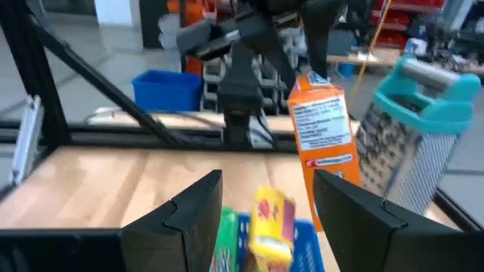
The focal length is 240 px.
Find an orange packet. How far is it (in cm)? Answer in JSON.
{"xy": [325, 139], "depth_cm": 18.2}
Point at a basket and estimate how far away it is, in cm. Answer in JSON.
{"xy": [308, 260], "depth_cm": 30.0}
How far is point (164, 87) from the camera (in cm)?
198.4
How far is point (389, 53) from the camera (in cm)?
229.7
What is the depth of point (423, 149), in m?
0.306
